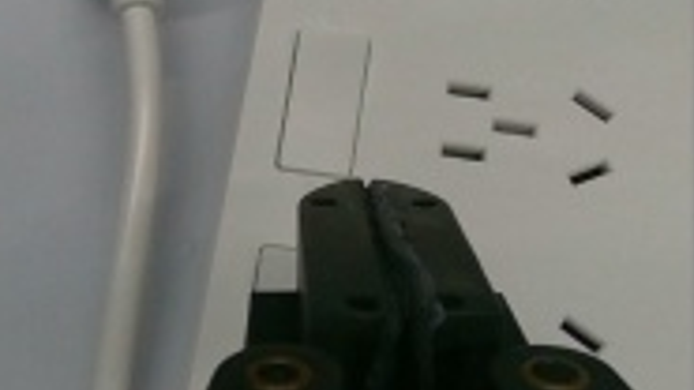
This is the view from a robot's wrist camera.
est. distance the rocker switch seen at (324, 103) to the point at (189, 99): 0.04 m
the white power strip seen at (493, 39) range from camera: 0.16 m
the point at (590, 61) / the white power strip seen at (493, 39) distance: 0.02 m
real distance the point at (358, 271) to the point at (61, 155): 0.11 m
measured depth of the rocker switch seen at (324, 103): 0.16 m
